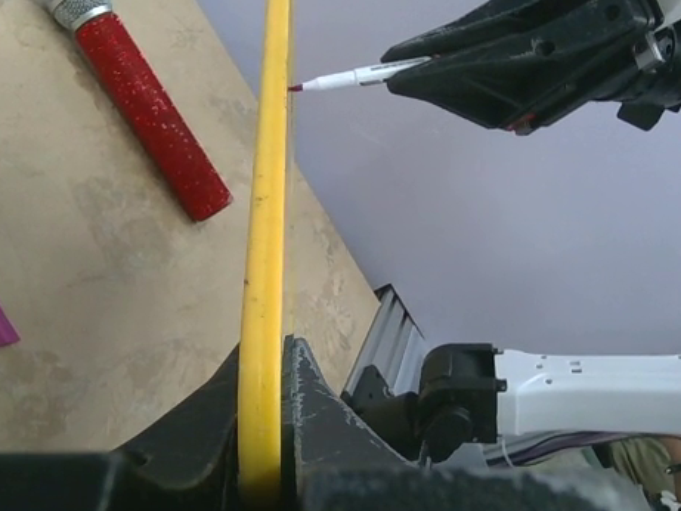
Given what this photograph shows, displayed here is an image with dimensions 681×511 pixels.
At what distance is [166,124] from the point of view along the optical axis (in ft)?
1.543

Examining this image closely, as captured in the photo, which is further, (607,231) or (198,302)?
(607,231)

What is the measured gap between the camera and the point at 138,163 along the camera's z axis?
1.547 ft

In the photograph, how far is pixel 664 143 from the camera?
0.679 meters

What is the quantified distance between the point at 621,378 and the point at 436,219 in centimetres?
35.3

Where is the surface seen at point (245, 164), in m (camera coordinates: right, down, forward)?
(-0.106, -0.101, 0.636)

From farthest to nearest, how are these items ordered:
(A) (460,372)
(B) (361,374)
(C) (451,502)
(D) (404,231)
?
(D) (404,231), (B) (361,374), (A) (460,372), (C) (451,502)

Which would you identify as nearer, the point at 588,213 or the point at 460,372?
the point at 460,372

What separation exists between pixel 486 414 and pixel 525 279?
1.076ft

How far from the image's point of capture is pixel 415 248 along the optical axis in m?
0.805

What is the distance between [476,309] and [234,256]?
414mm

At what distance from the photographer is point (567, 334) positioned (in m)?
0.799

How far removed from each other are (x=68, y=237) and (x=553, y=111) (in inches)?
12.38

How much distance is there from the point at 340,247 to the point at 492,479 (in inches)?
28.88

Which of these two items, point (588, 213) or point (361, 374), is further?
point (588, 213)

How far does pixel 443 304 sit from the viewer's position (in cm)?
82.9

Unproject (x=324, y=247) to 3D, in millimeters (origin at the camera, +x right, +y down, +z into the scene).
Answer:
(-21, -10, 724)

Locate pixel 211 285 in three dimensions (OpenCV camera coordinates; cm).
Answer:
(-11.0, 2.6, 48.8)

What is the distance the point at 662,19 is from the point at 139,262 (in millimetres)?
357

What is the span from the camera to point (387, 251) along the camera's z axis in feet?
2.678

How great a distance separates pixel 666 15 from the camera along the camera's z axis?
0.937 feet

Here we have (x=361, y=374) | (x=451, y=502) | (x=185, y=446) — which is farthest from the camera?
(x=361, y=374)

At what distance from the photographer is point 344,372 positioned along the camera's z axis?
2.056 ft
